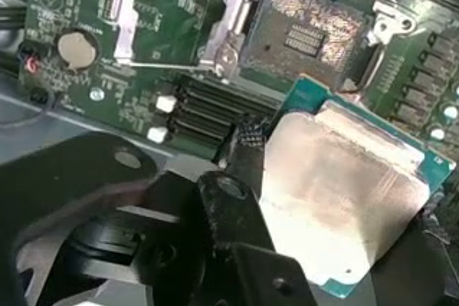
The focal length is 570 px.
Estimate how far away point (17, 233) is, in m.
0.075
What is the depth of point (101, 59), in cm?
31.7
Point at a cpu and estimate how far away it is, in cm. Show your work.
Pixel: (338, 193)
Edges: (265, 147), (399, 234)
Apparent size = sqrt((399 - 265)**2 + (234 - 147)**2) = 160 px
True size ~ 4.1 cm
Distance = focal length * true size / apparent size = 570 * 4.1 / 160 = 14.6 cm
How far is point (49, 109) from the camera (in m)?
0.326
